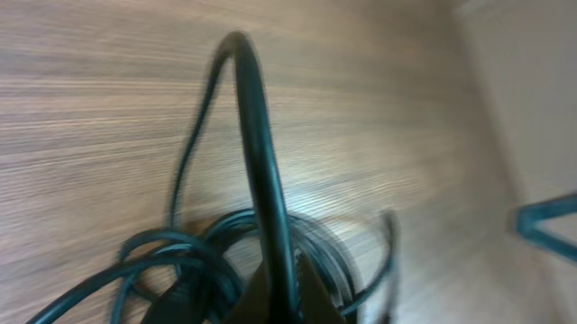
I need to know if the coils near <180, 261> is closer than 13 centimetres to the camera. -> no
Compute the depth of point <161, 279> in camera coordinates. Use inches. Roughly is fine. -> 7 inches
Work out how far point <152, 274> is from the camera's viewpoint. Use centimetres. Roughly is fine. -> 16 centimetres
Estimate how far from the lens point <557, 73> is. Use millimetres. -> 603 millimetres
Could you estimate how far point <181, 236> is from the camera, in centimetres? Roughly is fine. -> 17 centimetres
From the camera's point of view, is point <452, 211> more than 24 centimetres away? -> yes
